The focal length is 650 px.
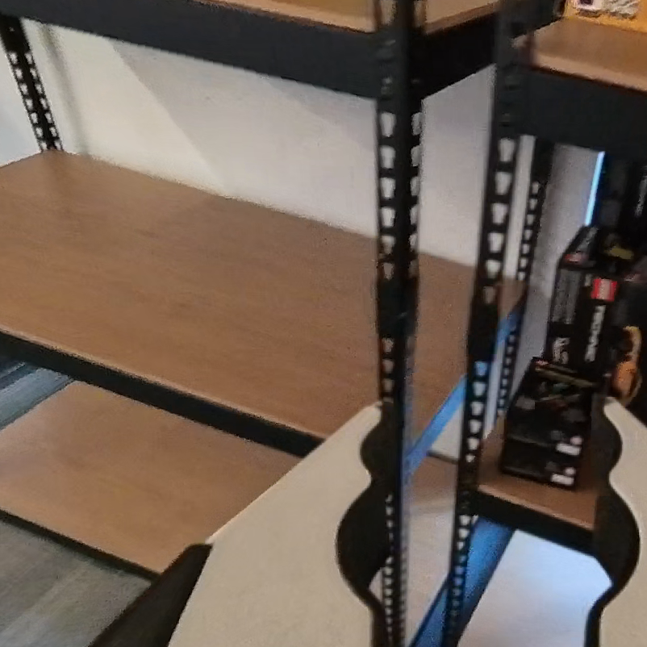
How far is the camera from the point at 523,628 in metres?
1.240

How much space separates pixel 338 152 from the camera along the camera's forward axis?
146.9 cm

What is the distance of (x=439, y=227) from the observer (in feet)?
4.604

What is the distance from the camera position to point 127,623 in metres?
0.085

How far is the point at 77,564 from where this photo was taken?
1630 millimetres

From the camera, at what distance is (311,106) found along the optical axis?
1.455 metres

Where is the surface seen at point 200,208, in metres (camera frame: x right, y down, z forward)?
(-0.235, -0.225, 1.637)

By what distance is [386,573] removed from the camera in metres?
1.052

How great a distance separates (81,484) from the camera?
67.82 inches

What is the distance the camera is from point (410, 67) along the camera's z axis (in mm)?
651
